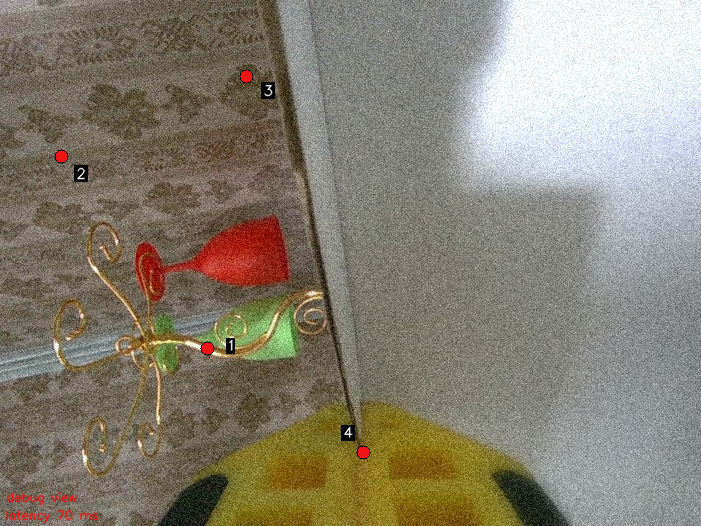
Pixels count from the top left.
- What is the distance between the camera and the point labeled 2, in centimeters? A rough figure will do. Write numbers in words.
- forty-five centimetres
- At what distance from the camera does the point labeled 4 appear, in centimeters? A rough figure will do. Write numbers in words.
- seven centimetres
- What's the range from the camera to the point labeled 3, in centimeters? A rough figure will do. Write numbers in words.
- forty-two centimetres
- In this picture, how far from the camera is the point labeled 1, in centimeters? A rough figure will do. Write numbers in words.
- forty-five centimetres
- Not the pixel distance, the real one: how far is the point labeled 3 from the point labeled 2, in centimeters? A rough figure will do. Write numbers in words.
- twenty-two centimetres
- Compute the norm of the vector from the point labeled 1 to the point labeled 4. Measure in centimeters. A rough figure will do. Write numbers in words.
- forty-one centimetres
